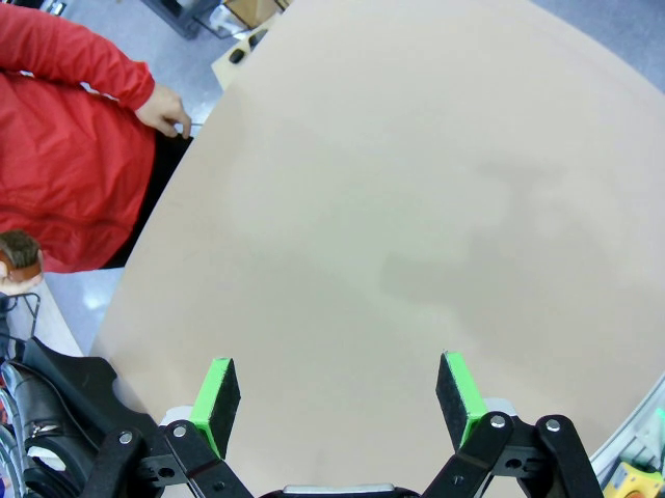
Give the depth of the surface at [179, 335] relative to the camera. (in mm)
459 mm.

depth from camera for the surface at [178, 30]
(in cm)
153.3 cm.

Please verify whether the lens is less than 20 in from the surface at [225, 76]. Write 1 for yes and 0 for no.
0

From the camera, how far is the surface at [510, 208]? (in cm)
32.4 cm.

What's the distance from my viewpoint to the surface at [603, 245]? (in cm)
29.0 cm.

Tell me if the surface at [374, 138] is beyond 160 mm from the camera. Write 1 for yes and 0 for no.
1

